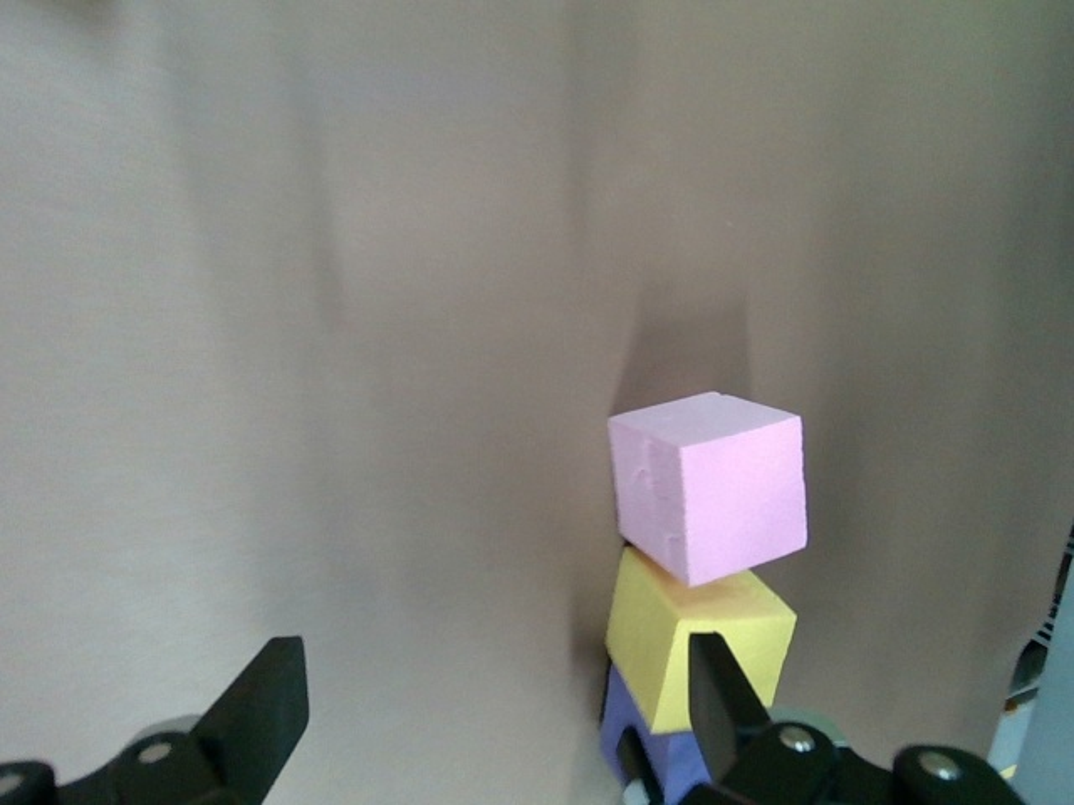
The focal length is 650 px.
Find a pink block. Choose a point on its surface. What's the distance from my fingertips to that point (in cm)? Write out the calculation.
Where the fingertips would meet: pixel (498, 641), depth ≈ 16.4 cm
Pink block: pixel (710, 487), depth ≈ 25.0 cm
Forward = object depth − fingertip depth = 25.0 − 16.4 = 8.6 cm
Right of the fingertips ≈ 7.6 cm
Down from the fingertips ≈ -2.8 cm
Total distance = √(forward² + right² + down²) = √(8.6² + 7.6² + (-2.8)²) = 11.8 cm
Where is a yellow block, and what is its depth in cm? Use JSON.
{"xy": [658, 611], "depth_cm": 28.4}
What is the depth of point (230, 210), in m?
0.215
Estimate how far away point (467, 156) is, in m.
0.240
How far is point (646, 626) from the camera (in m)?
0.293
